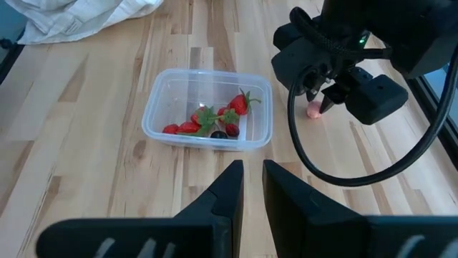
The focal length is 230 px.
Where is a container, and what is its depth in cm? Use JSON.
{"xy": [188, 89], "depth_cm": 38.6}
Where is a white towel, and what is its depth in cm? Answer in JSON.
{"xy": [64, 20], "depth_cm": 43.1}
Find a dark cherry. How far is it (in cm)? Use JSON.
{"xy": [218, 135], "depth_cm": 33.3}
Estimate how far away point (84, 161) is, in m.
0.323
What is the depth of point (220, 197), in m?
0.068
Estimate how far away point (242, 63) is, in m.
0.439
